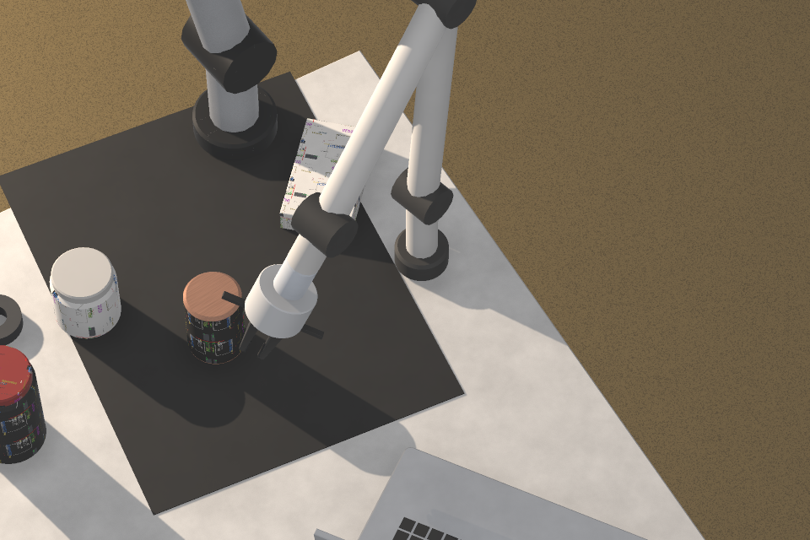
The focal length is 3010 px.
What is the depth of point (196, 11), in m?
3.77
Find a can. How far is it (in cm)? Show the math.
Pixel: (213, 318)
Edges: (184, 320), (243, 315)
Size in pixels = sqrt((243 - 184)**2 + (320 - 315)**2) = 59 px
Physical size ~ 7.4 cm
Depth = focal length * physical size / size in pixels = 3010 * 7.4 / 59 = 377.5 cm
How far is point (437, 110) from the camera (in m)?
3.65
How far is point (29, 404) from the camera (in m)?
3.68
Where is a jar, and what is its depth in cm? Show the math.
Pixel: (84, 293)
Edges: (77, 248), (92, 338)
Size in pixels = sqrt((92 - 77)**2 + (338 - 248)**2) = 91 px
Physical size ~ 11.8 cm
Depth = focal length * physical size / size in pixels = 3010 * 11.8 / 91 = 390.3 cm
